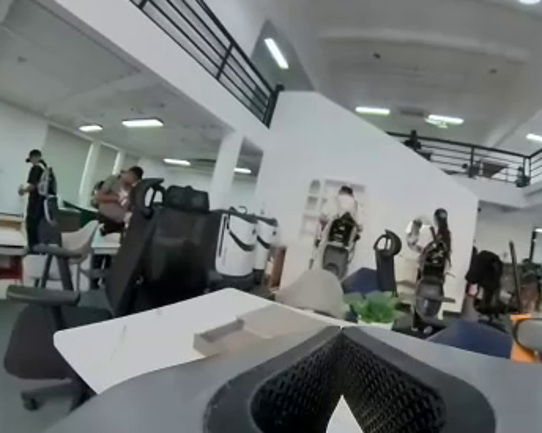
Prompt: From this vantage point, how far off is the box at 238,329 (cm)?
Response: 64.2

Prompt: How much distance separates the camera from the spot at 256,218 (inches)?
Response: 133.2

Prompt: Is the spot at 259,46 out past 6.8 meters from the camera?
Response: no

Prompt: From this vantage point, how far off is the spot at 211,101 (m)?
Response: 3.184

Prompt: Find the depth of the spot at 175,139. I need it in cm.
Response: 567.8

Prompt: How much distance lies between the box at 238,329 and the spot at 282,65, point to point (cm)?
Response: 630.4

